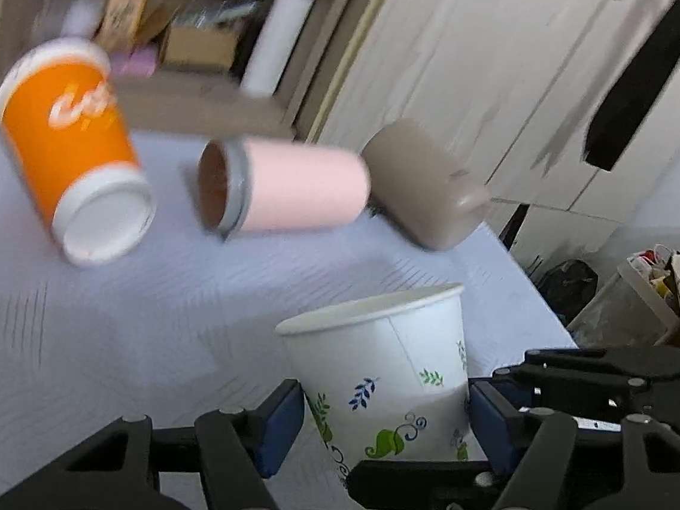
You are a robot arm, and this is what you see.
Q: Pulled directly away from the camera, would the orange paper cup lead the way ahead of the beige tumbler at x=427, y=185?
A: no
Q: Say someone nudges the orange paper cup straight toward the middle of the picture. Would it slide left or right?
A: right
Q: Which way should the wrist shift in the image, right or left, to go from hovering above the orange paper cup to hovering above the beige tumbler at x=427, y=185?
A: right
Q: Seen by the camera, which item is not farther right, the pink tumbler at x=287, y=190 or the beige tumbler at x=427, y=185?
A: the pink tumbler
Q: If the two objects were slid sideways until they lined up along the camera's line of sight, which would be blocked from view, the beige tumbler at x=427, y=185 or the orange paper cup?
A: the beige tumbler
